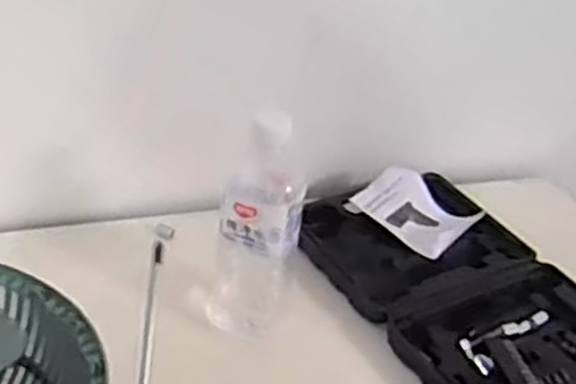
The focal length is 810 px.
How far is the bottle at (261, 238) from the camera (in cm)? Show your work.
Edge pixels: (277, 111), (239, 336)
Actual size ≈ 19.3 cm
Size in pixels = sqrt((277 - 239)^2 + (336 - 111)^2) = 228 px
Distance = focal length * actual size / size in pixels = 810 * 19.3 / 228 = 68.6 cm
